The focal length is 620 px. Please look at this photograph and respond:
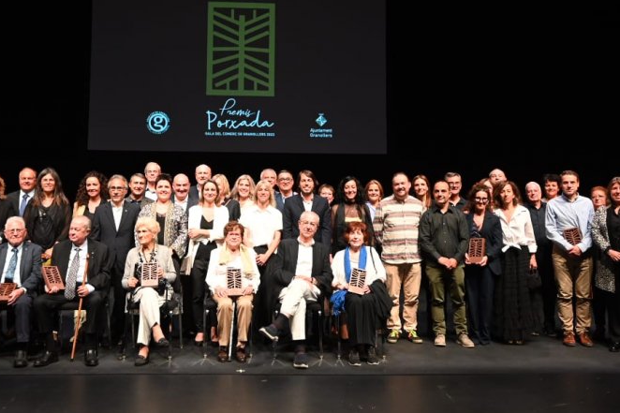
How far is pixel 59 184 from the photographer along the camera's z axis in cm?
484

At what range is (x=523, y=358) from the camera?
4.80m

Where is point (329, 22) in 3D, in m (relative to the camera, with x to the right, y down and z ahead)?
(0.21, -2.05, 6.81)

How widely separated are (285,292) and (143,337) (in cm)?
105

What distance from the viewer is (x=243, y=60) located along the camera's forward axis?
21.8 feet

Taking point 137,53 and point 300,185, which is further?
point 137,53

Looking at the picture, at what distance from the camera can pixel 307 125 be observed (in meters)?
6.78

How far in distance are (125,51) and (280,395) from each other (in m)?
4.35

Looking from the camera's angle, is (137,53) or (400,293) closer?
(400,293)

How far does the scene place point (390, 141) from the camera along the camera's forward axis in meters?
7.27

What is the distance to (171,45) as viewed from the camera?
656cm

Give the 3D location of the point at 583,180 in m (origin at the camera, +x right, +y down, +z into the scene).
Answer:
(3.20, -0.33, 7.57)

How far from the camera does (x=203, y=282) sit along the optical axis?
4.96m

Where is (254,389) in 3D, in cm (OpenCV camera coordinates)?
(-34, 109, 383)

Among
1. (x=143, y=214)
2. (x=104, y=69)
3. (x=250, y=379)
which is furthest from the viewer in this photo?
(x=104, y=69)

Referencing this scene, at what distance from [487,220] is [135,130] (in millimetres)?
3679

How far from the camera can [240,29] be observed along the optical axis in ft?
21.8

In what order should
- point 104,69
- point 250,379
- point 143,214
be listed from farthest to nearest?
1. point 104,69
2. point 143,214
3. point 250,379

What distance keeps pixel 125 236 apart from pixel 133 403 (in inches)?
66.1

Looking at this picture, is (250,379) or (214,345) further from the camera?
(214,345)

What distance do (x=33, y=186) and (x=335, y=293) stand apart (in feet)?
8.73

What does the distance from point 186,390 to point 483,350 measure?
2421 mm

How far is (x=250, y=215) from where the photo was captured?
508 cm
